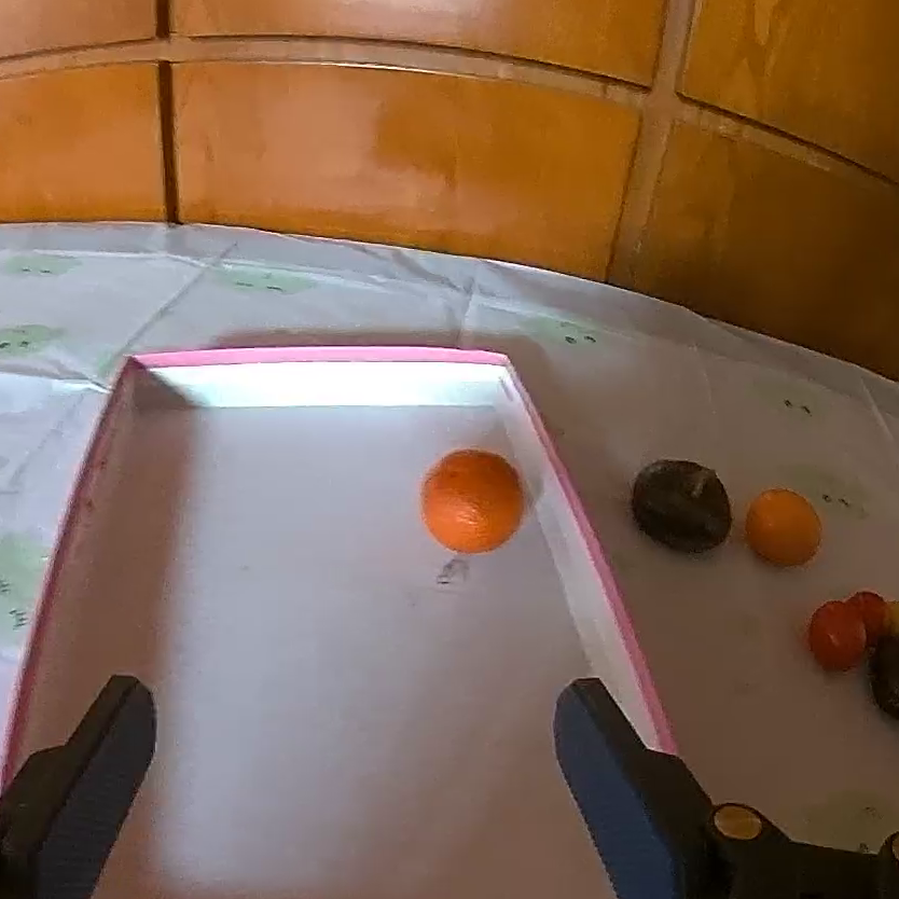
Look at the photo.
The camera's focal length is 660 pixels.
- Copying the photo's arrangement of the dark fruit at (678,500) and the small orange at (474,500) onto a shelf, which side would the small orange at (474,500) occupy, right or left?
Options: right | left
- left
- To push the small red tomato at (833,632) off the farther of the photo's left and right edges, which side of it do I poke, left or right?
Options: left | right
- right
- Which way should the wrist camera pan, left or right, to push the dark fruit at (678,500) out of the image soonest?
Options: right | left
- left
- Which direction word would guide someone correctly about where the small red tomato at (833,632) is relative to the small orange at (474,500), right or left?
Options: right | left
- right
